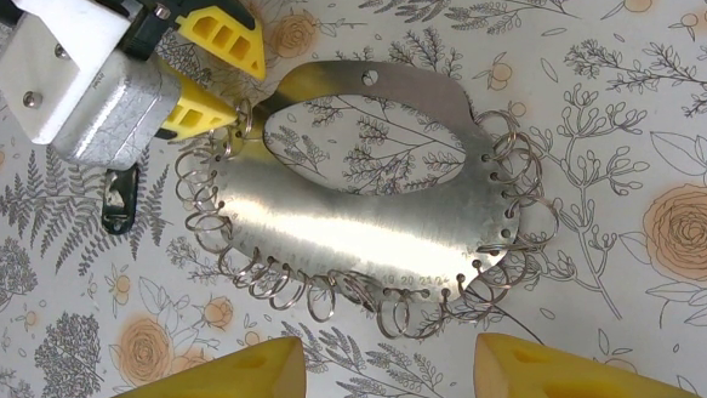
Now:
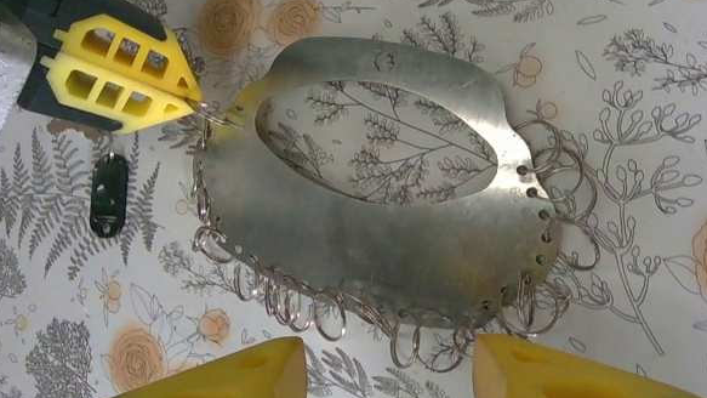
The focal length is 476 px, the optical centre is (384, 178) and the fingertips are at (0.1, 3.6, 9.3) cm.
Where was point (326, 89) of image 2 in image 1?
[324, 96]
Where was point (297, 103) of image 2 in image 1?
[297, 108]
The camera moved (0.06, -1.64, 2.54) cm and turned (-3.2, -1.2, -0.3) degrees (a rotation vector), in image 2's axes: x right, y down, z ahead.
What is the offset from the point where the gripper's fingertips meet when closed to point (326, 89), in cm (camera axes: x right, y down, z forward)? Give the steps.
In image 1: (324, 96)
Lens distortion: small
With the camera's turn undone = (324, 96) rotated by (3.2, 1.2, 0.3) degrees = (334, 68)
Parallax in y = 68 − 89 = -21 px
Pixels from centre = 68 − 178 = -110 px
Depth = (focal length × move down − pixels from centre × move ahead) / parallax = (476 × (-1.64) − (-110) × 2.54) / (-21) = (-780.64 − (-279.4)) / (-21) = -501.24 / (-21) = 23.9 cm
Right of the camera = (x − centre x) × depth / focal length = (326 − 384) × 23.9 / 476 = -2.9 cm
Down from the camera = (y − centre y) × depth / focal length = (89 − 178) × 23.9 / 476 = -4.5 cm
Offset = (right, down, depth) − fingertips = (-2.9, -4.5, 23.9) − (0.1, 3.6, 9.3) = (-3.0, -8.1, 14.6) cm
If I closed now, would that point be between the fingertips? no
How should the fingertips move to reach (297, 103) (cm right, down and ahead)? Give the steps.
In image 1: (297, 108)
Lens distortion: small
With the camera's turn undone = (297, 108) rotated by (3.2, 1.2, 0.3) degrees = (307, 80)
Parallax in y = 80 − 103 = -23 px
Pixels from centre = 80 − 178 = -98 px
Depth = (focal length × move down − pixels from centre × move ahead) / parallax = (476 × (-1.64) − (-98) × 2.54) / (-23) = (-780.64 − (-248.92)) / (-23) = -531.72 / (-23) = 23.1 cm
Right of the camera = (x − centre x) × depth / focal length = (297 − 384) × 23.1 / 476 = -4.2 cm
Down from the camera = (y − centre y) × depth / focal length = (103 − 178) × 23.1 / 476 = -3.6 cm
Offset = (right, down, depth) − fingertips = (-4.2, -3.6, 23.1) − (0.1, 3.6, 9.3) = (-4.3, -7.2, 13.8) cm
If I closed now, would that point be between the fingertips? no
